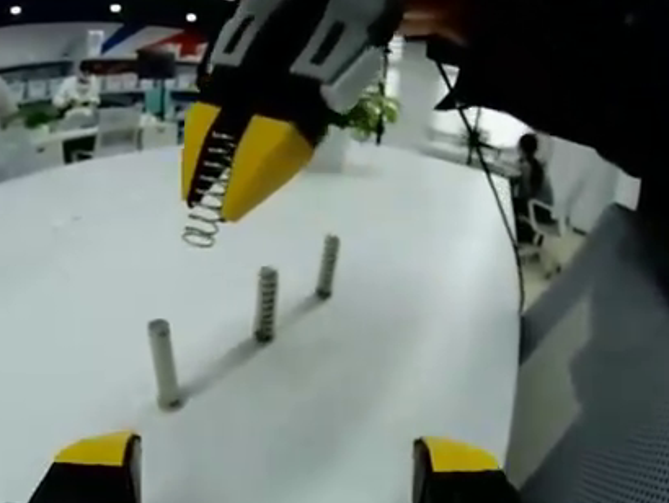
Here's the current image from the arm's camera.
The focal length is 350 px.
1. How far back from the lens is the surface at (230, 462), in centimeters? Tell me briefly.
The camera depth at the surface at (230, 462) is 15.0 cm.
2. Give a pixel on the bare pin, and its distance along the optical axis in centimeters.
(163, 365), 16.1 cm
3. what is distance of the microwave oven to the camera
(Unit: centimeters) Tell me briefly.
No microwave oven in view, so I can't say.
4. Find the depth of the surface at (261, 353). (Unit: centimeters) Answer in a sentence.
From the viewpoint of this photo, the surface at (261, 353) is 23.7 cm away.
